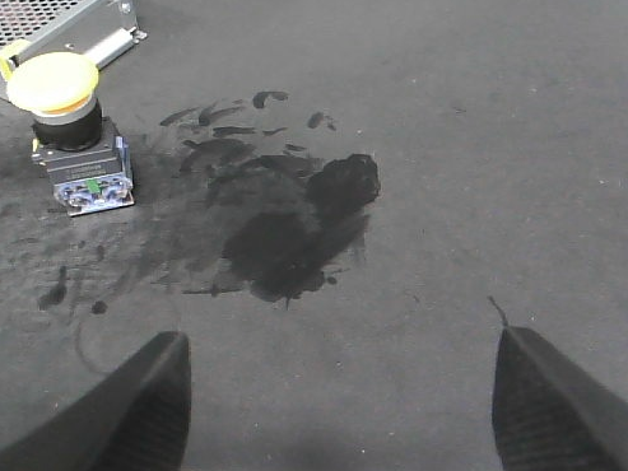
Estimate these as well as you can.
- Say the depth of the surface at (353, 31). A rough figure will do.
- 17 inches.
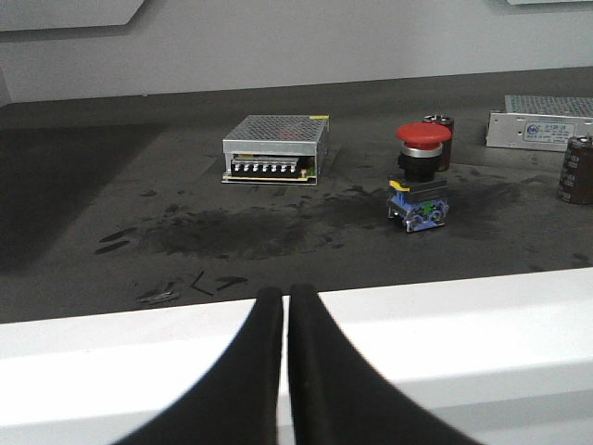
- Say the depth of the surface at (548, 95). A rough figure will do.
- 30 inches.
